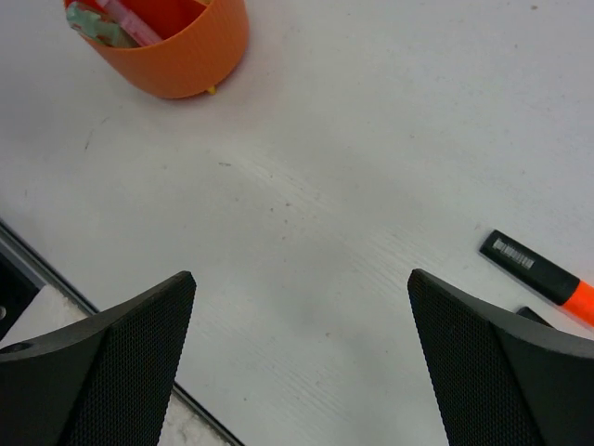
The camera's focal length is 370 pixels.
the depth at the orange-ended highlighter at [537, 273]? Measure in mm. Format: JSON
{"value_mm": 290}
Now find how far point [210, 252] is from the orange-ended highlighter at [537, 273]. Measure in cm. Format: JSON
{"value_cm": 28.1}
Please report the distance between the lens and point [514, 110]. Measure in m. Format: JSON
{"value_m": 0.337}
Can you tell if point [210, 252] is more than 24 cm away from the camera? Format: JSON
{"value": true}
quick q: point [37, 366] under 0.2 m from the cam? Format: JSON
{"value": true}
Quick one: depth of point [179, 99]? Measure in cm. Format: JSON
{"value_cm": 38.5}
